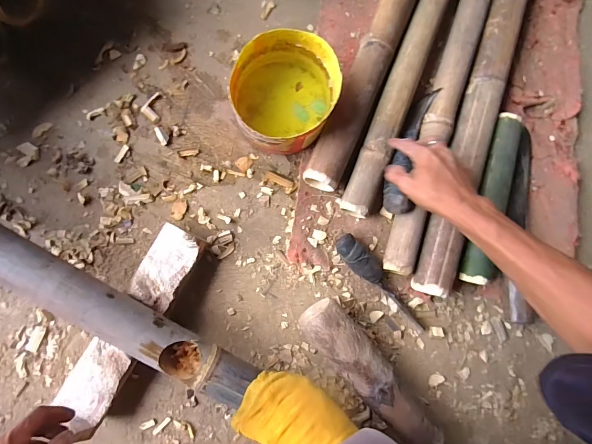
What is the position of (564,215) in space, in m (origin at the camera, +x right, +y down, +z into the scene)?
(0.444, -0.011, 0.585)

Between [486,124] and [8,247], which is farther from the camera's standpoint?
[486,124]

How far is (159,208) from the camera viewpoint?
0.521 metres

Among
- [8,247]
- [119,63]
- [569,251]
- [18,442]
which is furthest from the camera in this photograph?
[569,251]

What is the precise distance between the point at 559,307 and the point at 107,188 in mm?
572

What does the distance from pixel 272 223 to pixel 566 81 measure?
0.566 m

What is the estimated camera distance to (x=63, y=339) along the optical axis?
1.605 ft

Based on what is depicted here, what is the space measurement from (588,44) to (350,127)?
526 mm

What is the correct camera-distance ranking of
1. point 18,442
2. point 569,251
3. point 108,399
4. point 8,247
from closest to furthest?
1. point 18,442
2. point 8,247
3. point 108,399
4. point 569,251

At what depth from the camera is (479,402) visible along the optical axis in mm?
563

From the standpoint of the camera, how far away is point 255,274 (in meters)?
0.537

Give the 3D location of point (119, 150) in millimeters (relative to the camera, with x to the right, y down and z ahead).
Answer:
(-273, -110, 514)

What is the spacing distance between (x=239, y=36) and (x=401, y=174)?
1.131 feet

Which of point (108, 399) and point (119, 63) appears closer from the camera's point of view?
point (108, 399)

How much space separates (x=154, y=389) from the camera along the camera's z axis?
1.654 ft

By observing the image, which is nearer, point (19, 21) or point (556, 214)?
point (19, 21)

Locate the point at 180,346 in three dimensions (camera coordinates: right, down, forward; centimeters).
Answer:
(-15.7, 16.8, 45.4)

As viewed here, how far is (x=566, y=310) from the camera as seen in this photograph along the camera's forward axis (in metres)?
0.314

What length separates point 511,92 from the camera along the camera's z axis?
58.9 centimetres

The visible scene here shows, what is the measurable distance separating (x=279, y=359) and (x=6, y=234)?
402 millimetres

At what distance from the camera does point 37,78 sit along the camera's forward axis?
1.621ft

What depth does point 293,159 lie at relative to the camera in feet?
1.814

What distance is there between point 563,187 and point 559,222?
59 mm
